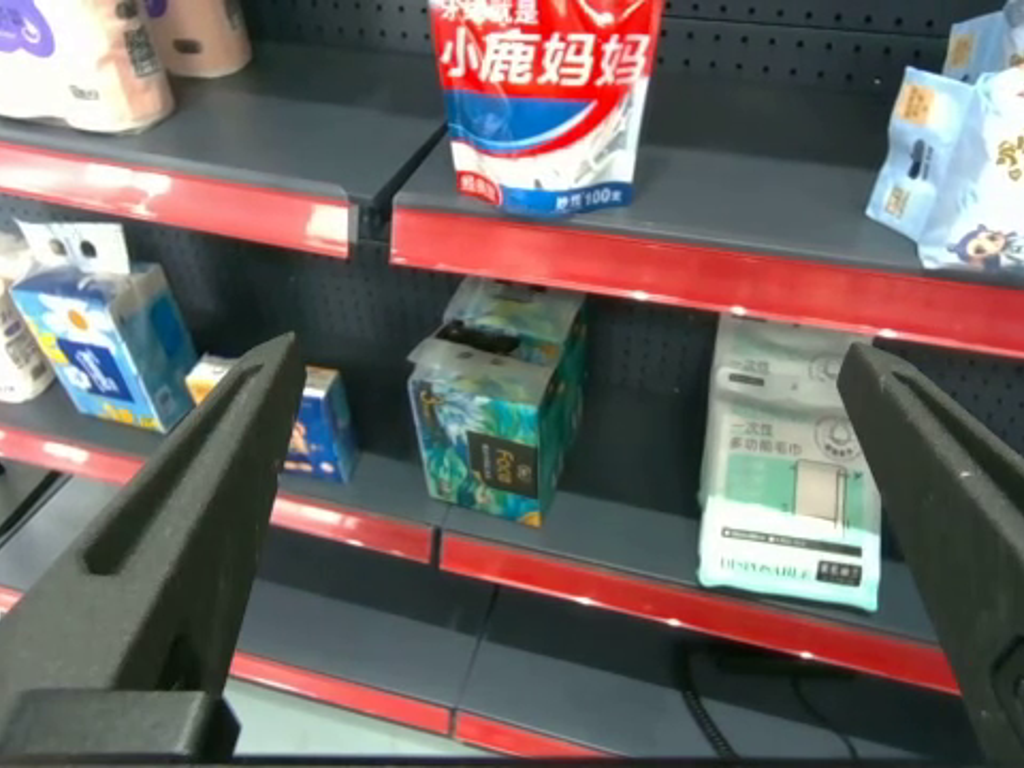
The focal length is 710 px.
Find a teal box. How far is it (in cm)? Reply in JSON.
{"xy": [105, 321], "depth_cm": 72.5}
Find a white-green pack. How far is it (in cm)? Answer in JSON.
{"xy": [788, 487], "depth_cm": 71.3}
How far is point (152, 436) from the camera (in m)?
0.820
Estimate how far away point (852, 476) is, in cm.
71.5
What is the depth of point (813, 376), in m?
0.772
